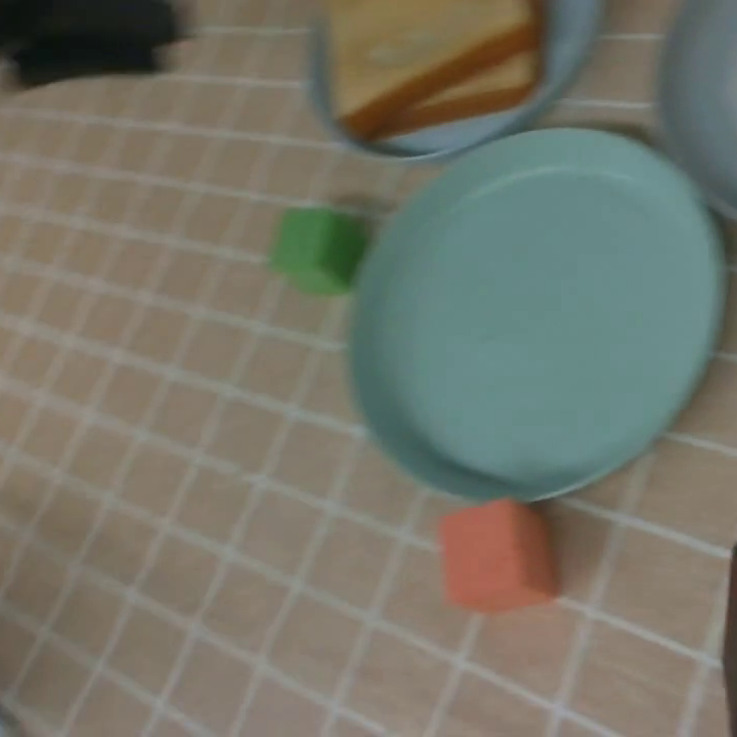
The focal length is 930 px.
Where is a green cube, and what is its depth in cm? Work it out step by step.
Location: (317, 254)
Opposite edges: (277, 236), (359, 264)
Size in pixels = sqrt((359 - 277)^2 + (264 - 236)^2) = 87 px
True size ≈ 4.4 cm
Distance from the camera = focal length * true size / size in pixels = 930 * 4.4 / 87 = 47.0 cm
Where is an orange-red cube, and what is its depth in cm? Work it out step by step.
Location: (500, 569)
Opposite edges: (443, 565), (551, 546)
Size in pixels = sqrt((551 - 443)^2 + (565 - 546)^2) = 110 px
True size ≈ 4.5 cm
Distance from the camera = focal length * true size / size in pixels = 930 * 4.5 / 110 = 38.0 cm
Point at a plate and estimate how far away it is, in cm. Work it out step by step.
Location: (540, 283)
Opposite edges: (358, 403), (712, 226)
Size in pixels = sqrt((712 - 358)^2 + (403 - 226)^2) = 396 px
True size ≈ 18.3 cm
Distance from the camera = focal length * true size / size in pixels = 930 * 18.3 / 396 = 43.0 cm
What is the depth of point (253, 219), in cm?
55.2
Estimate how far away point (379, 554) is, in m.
0.426
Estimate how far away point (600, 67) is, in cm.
47.5
